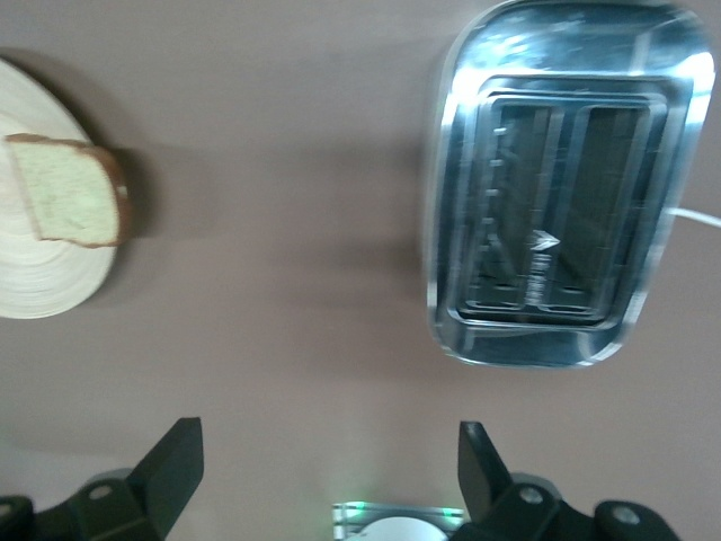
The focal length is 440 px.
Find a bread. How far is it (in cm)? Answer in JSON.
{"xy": [71, 179], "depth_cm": 44.9}
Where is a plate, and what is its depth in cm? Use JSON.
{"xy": [49, 276], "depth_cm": 52.8}
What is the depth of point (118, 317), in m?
0.569
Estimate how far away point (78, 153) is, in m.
0.433
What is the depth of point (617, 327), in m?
0.318
